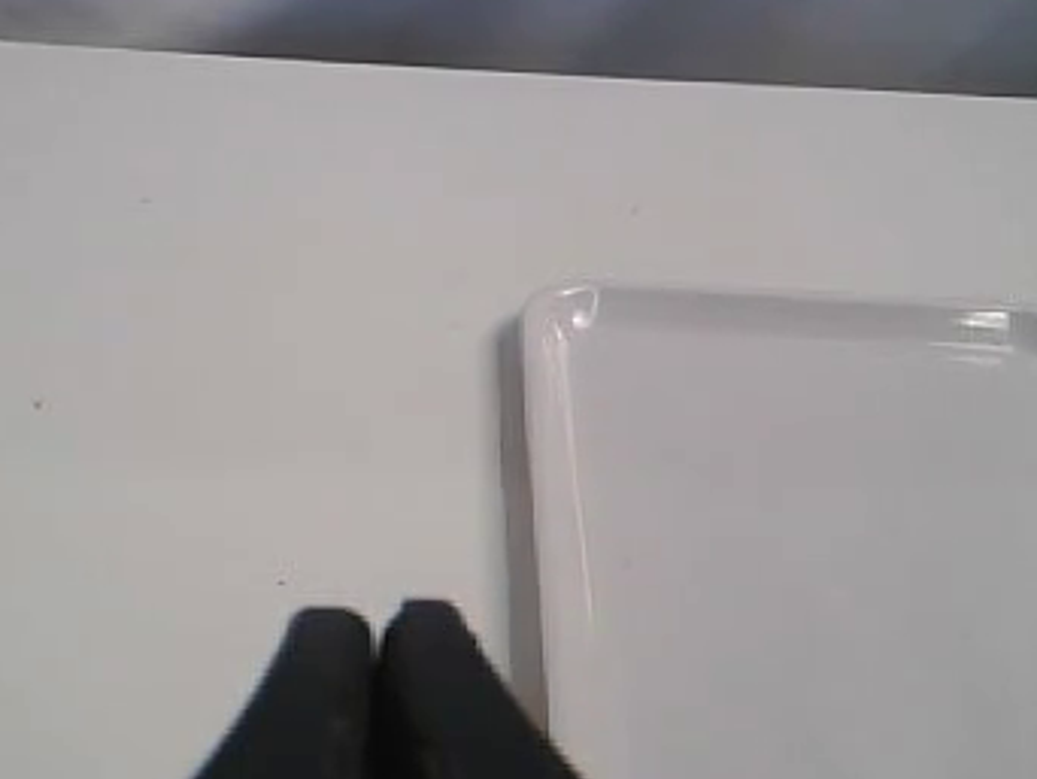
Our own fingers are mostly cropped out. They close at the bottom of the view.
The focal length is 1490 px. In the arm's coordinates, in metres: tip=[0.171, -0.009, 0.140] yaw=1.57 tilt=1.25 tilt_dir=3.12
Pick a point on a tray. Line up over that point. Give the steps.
Tray: at (920, 644)
Spot straight below the gripper: below the picture
Error right in the picture ≈ 0.149 m
Error up in the picture ≈ 0.181 m
Picture right, in the arm's axes = (cos(yaw), sin(yaw)) = (cos(1.57), sin(1.57)) = (0.001, 1.000)
Picture up, in the arm's axes = (-sin(yaw), cos(yaw)) = (-1.000, 0.001)
Move = error right * picture right + error up * picture up = 0.149 * (0.001, 1.000) + 0.181 * (-1.000, 0.001) = (-0.181, 0.149) m
Goal = tip + move = (0.171, -0.009) + (-0.181, 0.149) = (-0.010, 0.140) m
Length of the move = sqrt((-0.181)^2 + 0.149^2) = 0.234 m
Lined up already (within 0.02 m)? 0.234 >= 0.02, so no
